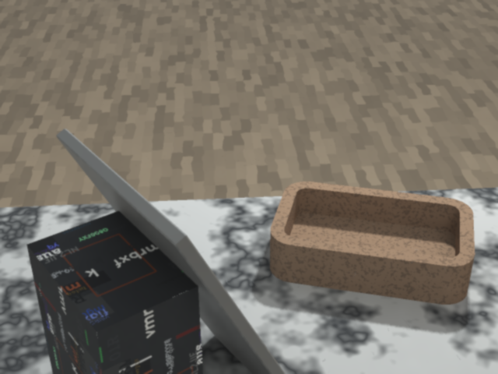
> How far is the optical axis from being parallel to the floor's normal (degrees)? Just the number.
58
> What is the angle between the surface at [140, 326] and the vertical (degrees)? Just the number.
0
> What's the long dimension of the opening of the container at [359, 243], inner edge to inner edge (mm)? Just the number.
100
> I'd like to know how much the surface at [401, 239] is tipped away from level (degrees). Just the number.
0
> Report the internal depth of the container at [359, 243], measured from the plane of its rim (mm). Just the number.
19
